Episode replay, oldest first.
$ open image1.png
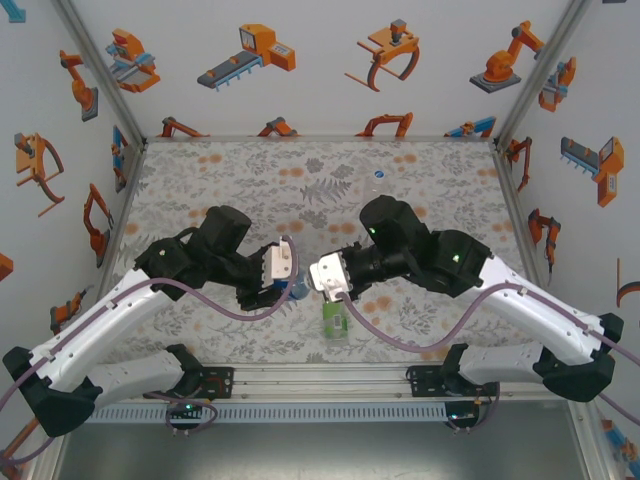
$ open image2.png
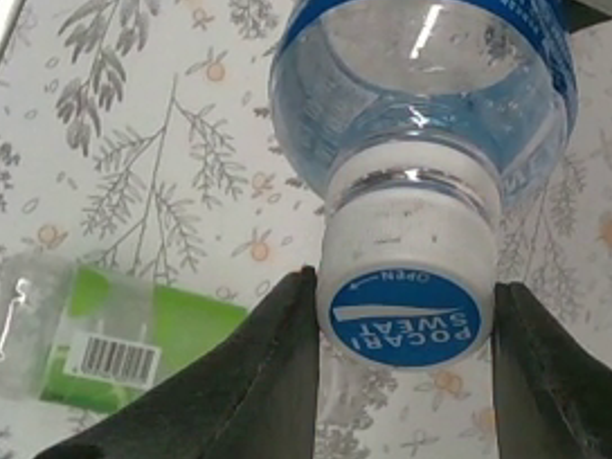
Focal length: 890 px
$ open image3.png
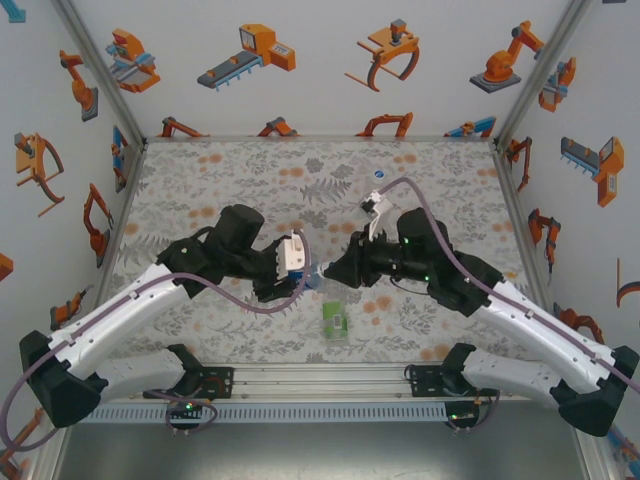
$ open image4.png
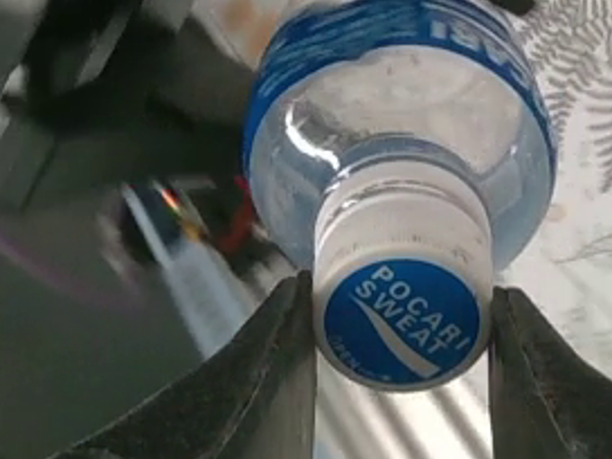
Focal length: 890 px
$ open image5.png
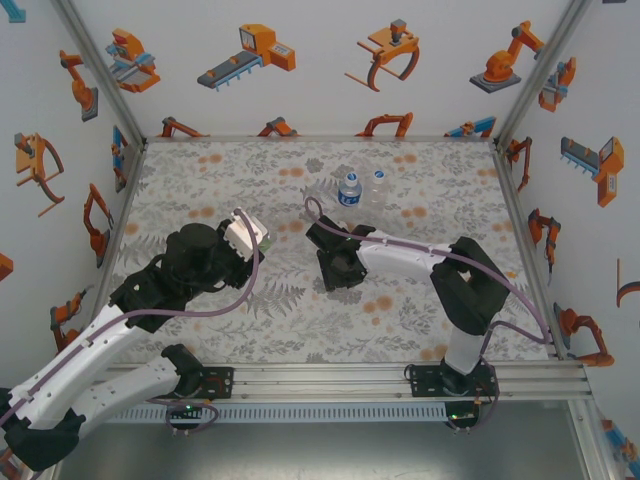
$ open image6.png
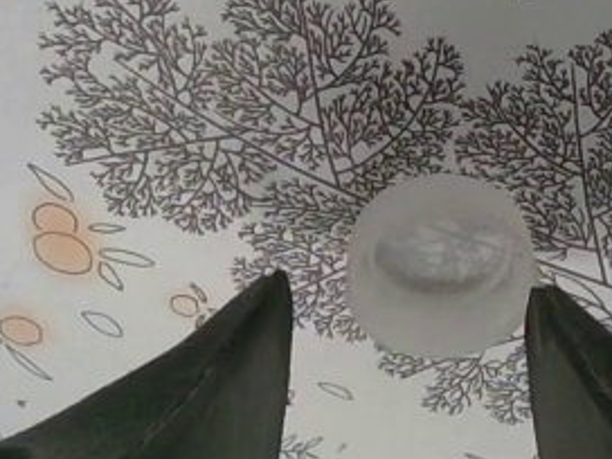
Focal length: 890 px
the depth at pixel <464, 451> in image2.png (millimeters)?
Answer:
473 millimetres.
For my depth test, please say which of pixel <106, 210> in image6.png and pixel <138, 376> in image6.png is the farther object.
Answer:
Pixel <106, 210> in image6.png.
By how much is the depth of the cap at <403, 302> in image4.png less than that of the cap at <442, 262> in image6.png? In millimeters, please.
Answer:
22 millimetres.
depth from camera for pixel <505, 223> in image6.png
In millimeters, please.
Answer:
152 millimetres.
